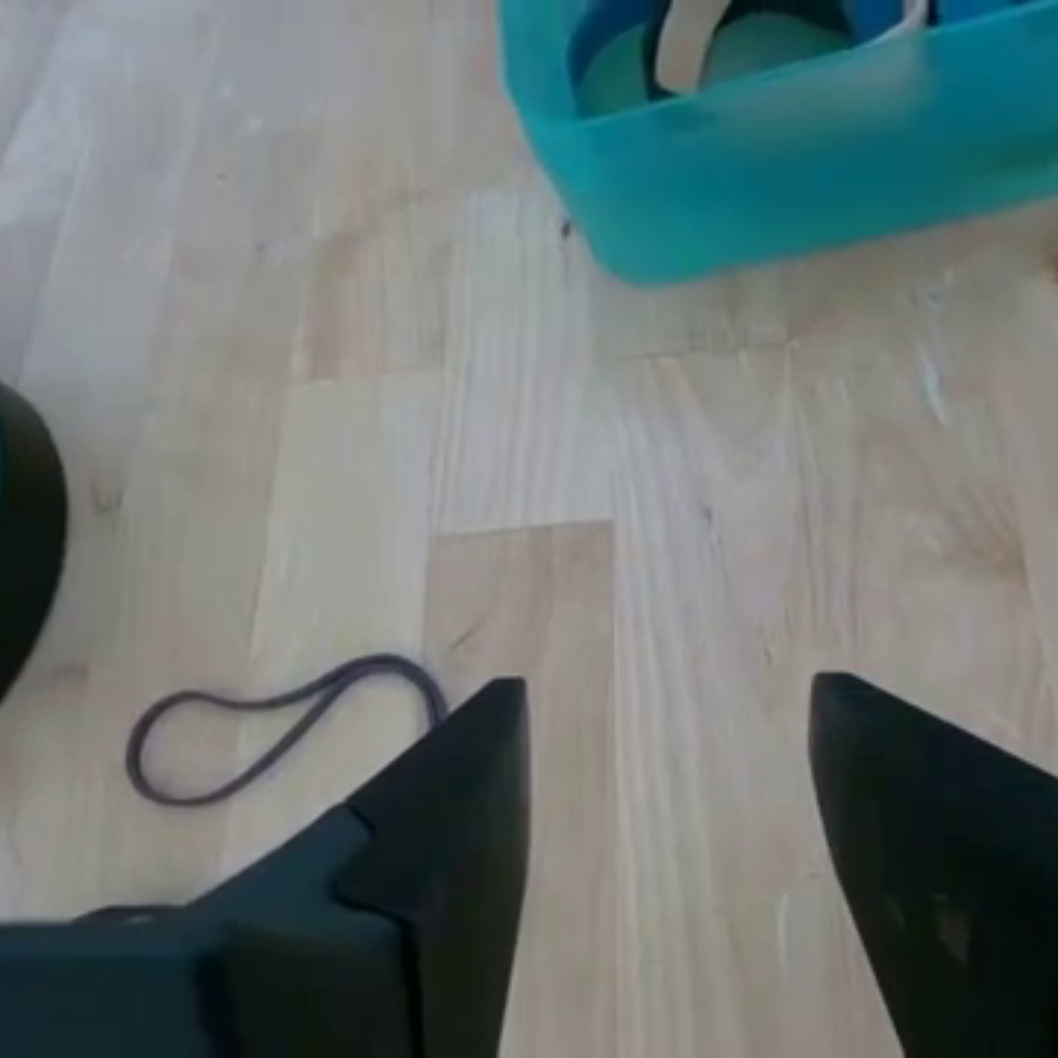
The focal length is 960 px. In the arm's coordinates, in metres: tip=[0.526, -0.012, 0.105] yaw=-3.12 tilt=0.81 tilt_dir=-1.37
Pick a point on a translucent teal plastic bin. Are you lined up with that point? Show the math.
Translucent teal plastic bin: pixel (1053, 98)
Spot straight below the gripper: (715, 840)
Offset right in the image ≈ 0.088 m
Offset up in the image ≈ 0.155 m
Image right, in the arm's axes = (cos(yaw), sin(yaw)) = (cos(-3.12), sin(-3.12)) = (-1.000, -0.022)
Image up, in the arm's axes = (-sin(yaw), cos(yaw)) = (0.022, -1.000)
Move = offset right × image right + offset up × image up = 0.088 × (-1.000, -0.022) + 0.155 × (0.022, -1.000) = (-0.085, -0.157) m
Target = tip + move = (0.526, -0.012) + (-0.085, -0.157) = (0.441, -0.169) m
Length of the move = √((-0.085)² + (-0.157)²) = 0.179 m
Lined up (within 0.02 m)? 0.179 ≥ 0.02, so no
